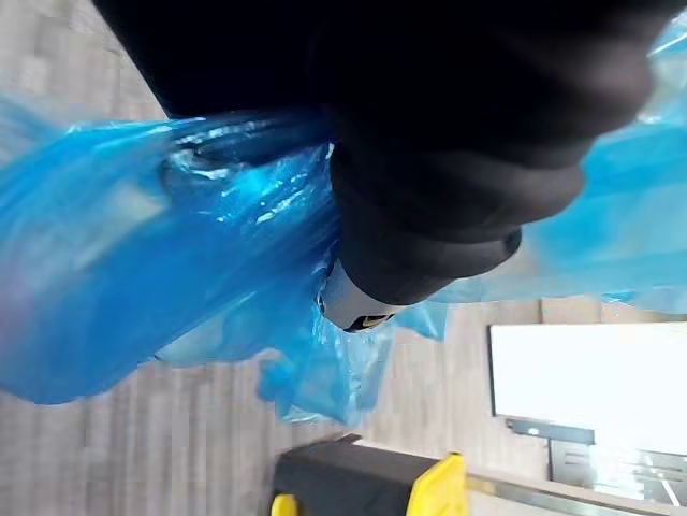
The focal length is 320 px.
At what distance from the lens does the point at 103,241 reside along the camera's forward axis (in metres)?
0.12

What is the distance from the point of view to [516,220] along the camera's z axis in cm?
6.5

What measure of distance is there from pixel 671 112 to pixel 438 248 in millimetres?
79

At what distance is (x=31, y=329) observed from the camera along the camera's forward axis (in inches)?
4.79

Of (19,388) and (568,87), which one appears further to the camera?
(19,388)

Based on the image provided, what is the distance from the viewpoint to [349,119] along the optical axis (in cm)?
6.2

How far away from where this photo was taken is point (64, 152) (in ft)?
0.33

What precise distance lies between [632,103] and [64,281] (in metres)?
0.17

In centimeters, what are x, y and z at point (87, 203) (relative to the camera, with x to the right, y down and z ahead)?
(-9.0, -2.2, 11.1)

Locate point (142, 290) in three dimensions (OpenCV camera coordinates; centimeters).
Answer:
(-7.9, 0.8, 12.4)

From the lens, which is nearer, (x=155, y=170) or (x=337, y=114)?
(x=337, y=114)

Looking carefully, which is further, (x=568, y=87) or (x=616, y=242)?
(x=616, y=242)

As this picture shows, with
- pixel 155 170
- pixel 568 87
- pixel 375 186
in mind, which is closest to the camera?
pixel 568 87

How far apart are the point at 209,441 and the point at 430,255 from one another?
927mm

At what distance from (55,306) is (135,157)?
0.07 meters

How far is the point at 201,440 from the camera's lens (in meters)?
0.80

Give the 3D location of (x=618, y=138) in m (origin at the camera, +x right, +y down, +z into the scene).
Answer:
(0.059, -0.029, 0.071)

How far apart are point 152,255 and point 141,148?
1.70 inches

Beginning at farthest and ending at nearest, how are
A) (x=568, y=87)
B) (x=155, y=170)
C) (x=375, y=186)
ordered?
(x=155, y=170)
(x=375, y=186)
(x=568, y=87)

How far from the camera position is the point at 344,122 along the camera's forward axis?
0.209 feet

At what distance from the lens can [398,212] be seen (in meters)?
0.07

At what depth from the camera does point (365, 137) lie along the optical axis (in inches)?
2.46
